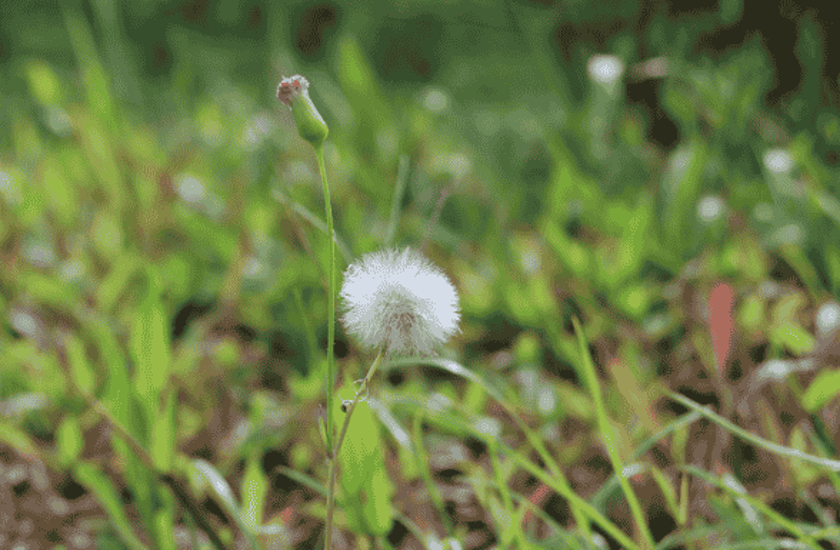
<question>the green leaf at 150,347, width
Report lengths in millimeters.</question>
<answer>10 mm.</answer>
<question>the white dandelion puff at 399,303, width
Report lengths in millimeters.</question>
<answer>22 mm.</answer>
<question>The length of the green flower bud at 303,109 is what? Report lengths in millimeters.</question>
<answer>13 mm.</answer>
<question>Find the distance between the green grass blade at 609,435 and the thin plant stalk at 339,447. Report lengths in millimeters.</question>
<answer>65 mm.</answer>
